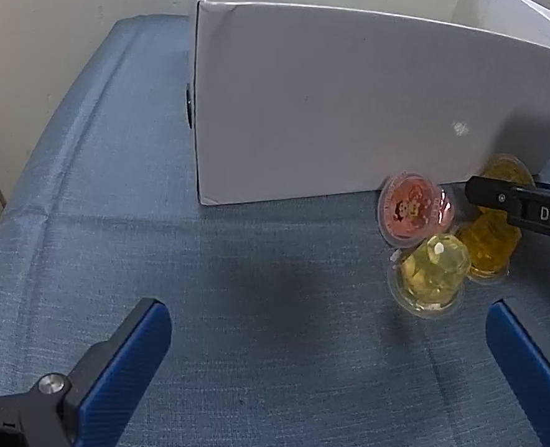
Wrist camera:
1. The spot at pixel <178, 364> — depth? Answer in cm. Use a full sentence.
Looking through the camera, the spot at pixel <178, 364> is about 16.2cm away.
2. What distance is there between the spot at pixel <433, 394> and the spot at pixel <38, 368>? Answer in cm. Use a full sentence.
The 3D distance between the spot at pixel <433, 394> and the spot at pixel <38, 368> comes to 18.9cm.
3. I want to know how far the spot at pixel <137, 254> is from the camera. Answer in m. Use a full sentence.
The spot at pixel <137, 254> is at a depth of 0.195m.
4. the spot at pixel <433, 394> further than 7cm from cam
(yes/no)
yes
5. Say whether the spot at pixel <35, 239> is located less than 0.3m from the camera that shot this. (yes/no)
yes
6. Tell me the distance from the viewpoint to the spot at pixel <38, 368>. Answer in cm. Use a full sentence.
From where the picture was taken, the spot at pixel <38, 368> is about 14.8cm away.
